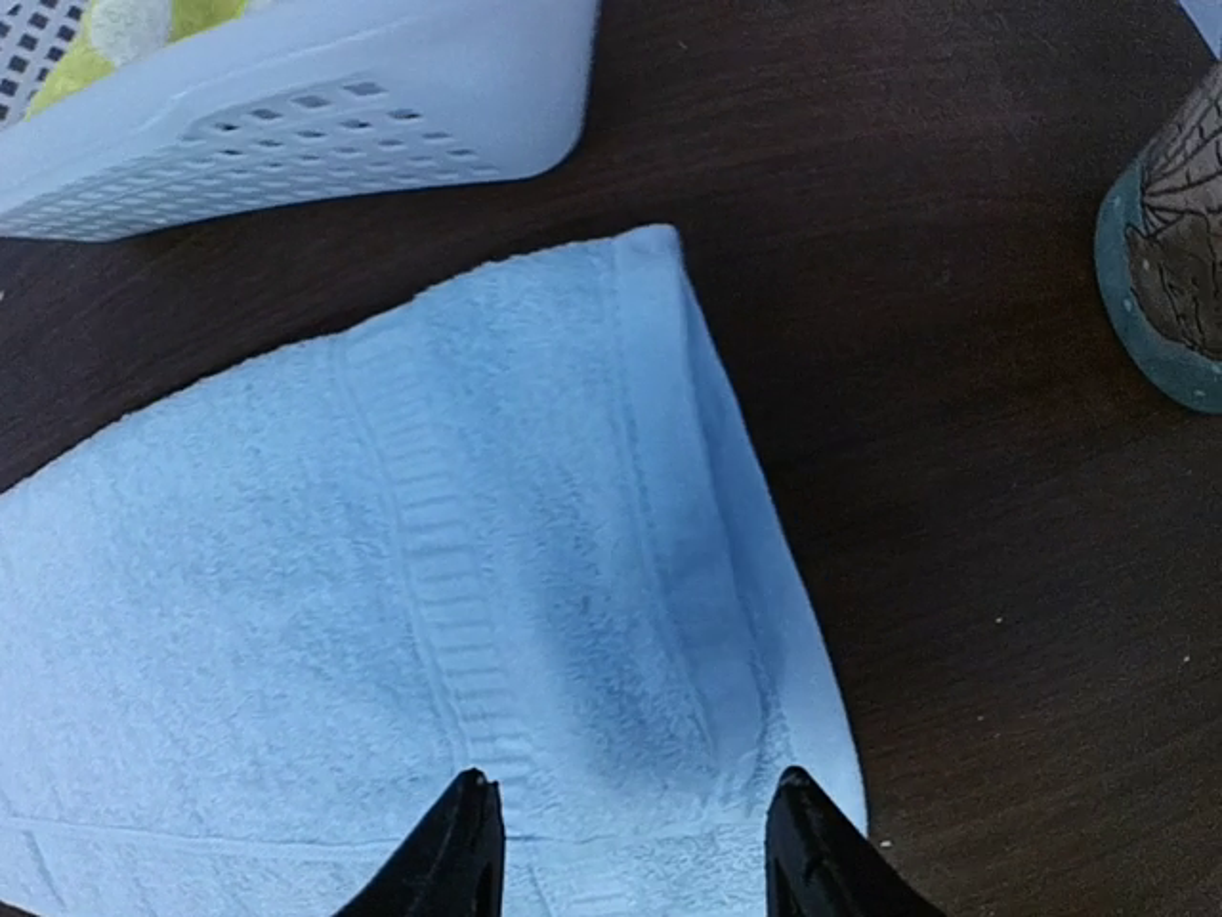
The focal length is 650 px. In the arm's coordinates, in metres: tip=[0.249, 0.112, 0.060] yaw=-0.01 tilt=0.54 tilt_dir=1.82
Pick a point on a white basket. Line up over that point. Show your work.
White basket: pixel (308, 100)
Going straight down, the gripper lands at: (659, 729)
Error right in the picture ~ -0.047 m
Error up in the picture ~ 0.113 m
Picture right, in the arm's axes = (cos(yaw), sin(yaw)) = (cos(-0.01), sin(-0.01)) = (1.000, -0.010)
Picture up, in the arm's axes = (-sin(yaw), cos(yaw)) = (0.010, 1.000)
Move = error right * picture right + error up * picture up = -0.047 * (1.000, -0.010) + 0.113 * (0.010, 1.000) = (-0.046, 0.113) m
Target = tip + move = (0.249, 0.112) + (-0.046, 0.113) = (0.203, 0.225) m
Distance to move = sqrt((-0.046)**2 + 0.113**2) = 0.122 m
Lined up before the move (within 0.02 m)? 0.122 >= 0.02, so no
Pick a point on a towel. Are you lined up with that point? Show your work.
Towel: pixel (455, 533)
Going straight down, the gripper lands at: (659, 729)
Error right in the picture ~ -0.047 m
Error up in the picture ~ 0.043 m
Picture right, in the arm's axes = (cos(yaw), sin(yaw)) = (cos(-0.01), sin(-0.01)) = (1.000, -0.010)
Picture up, in the arm's axes = (-sin(yaw), cos(yaw)) = (0.010, 1.000)
Move = error right * picture right + error up * picture up = -0.047 * (1.000, -0.010) + 0.043 * (0.010, 1.000) = (-0.047, 0.043) m
Target = tip + move = (0.249, 0.112) + (-0.047, 0.043) = (0.202, 0.155) m
Distance to move = sqrt((-0.047)**2 + 0.043**2) = 0.064 m
Lined up (within 0.02 m)? 0.064 >= 0.02, so no
